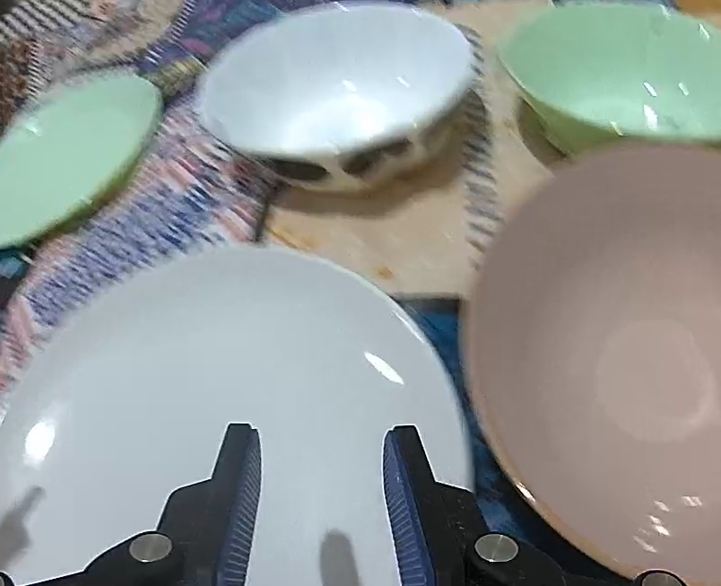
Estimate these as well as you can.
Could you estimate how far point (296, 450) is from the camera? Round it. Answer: 18 cm
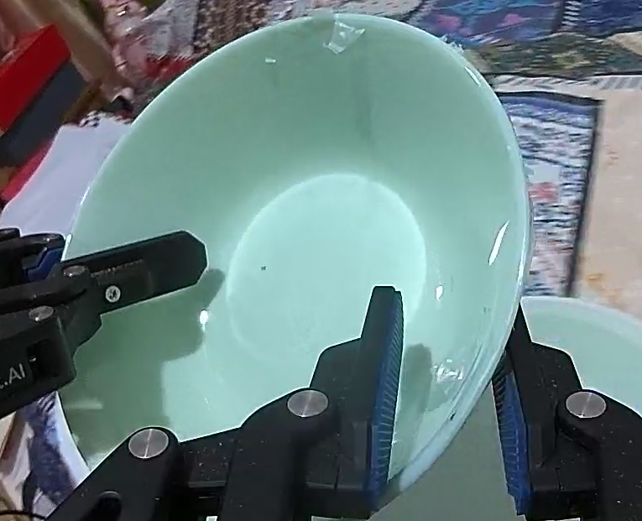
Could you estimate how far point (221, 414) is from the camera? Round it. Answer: 16 cm
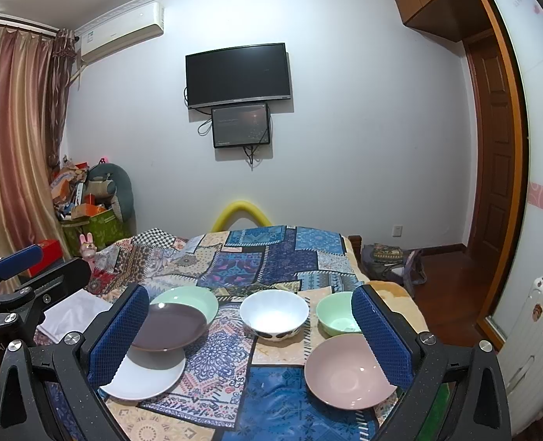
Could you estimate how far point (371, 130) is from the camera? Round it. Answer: 160 cm
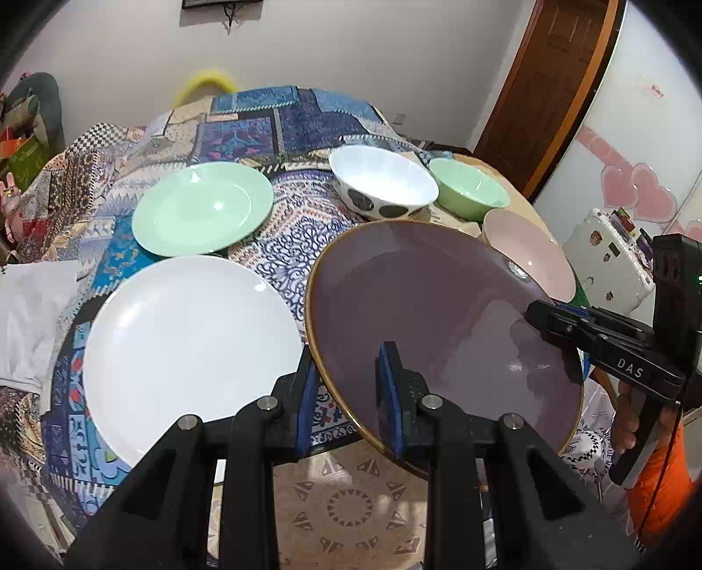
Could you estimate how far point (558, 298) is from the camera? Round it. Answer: 27 cm
